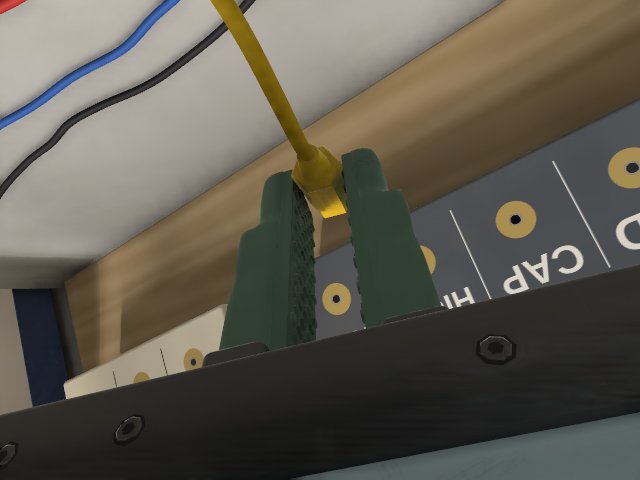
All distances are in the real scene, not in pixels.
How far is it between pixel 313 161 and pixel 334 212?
1.40 inches

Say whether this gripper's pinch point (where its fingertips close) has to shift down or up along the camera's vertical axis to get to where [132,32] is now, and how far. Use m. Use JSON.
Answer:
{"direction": "up", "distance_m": 0.078}

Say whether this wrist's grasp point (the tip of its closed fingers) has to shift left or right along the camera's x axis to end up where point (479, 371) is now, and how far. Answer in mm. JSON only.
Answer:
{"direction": "right", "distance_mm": 17}

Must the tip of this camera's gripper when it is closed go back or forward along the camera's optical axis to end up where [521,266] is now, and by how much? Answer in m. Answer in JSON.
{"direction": "forward", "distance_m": 0.073}

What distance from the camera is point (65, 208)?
34.2cm

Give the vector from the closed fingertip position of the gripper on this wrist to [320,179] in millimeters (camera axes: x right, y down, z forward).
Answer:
(-2, 0, -19)

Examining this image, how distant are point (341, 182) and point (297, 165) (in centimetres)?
1.5

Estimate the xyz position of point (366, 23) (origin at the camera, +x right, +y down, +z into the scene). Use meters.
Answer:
(0.026, -0.122, 0.267)

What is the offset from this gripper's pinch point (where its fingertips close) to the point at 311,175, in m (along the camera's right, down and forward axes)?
(-0.004, -0.001, -0.022)

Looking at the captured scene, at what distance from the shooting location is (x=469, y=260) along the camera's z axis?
0.774 ft

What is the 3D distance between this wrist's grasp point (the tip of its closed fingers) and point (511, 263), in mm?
120

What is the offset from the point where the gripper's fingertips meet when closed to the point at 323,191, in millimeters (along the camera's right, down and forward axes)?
(-1, 3, -16)

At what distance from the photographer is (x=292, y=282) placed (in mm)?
106

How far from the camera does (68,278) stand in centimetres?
47.0

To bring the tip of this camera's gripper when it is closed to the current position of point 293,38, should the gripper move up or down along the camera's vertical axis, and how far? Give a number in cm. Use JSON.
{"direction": "up", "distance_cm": 9.3}

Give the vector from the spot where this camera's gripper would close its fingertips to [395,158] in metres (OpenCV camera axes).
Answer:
(0.048, -0.038, 0.163)

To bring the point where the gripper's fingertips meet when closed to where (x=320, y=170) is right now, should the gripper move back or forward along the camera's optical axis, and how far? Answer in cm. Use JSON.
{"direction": "back", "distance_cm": 2.3}

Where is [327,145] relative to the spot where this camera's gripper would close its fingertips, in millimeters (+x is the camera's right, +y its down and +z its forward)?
(3, -51, 189)

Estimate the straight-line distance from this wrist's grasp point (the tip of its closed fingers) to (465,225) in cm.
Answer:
11.2
